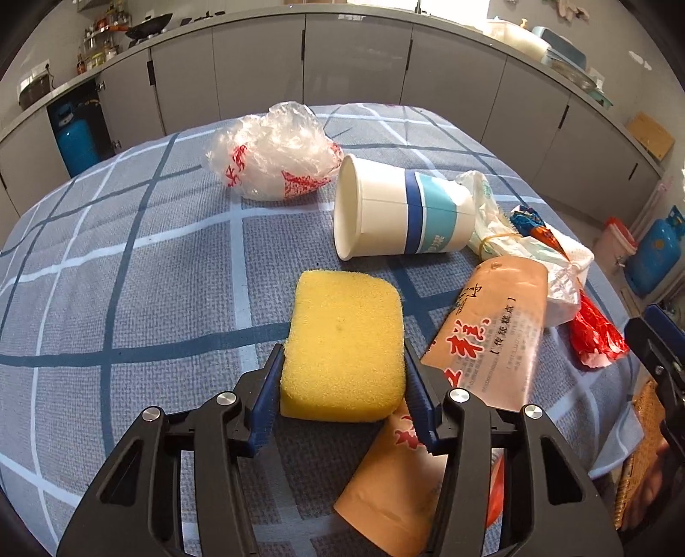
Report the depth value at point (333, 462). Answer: ~10.2 centimetres
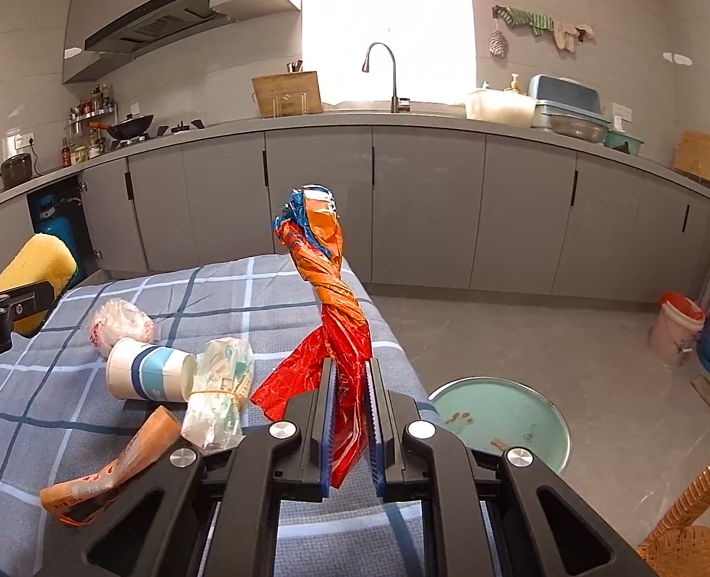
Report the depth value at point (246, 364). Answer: ~31.2 centimetres
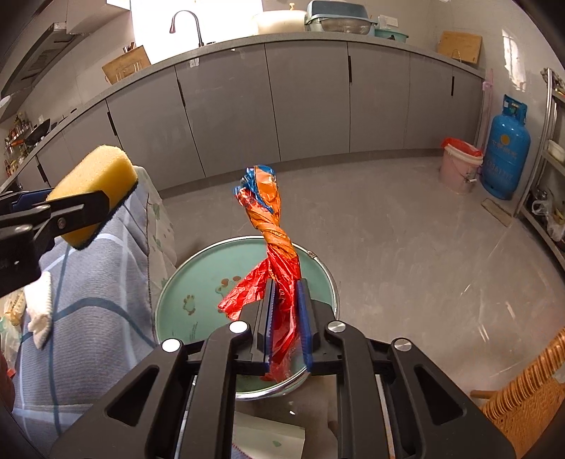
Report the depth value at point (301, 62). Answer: ~79.1 centimetres
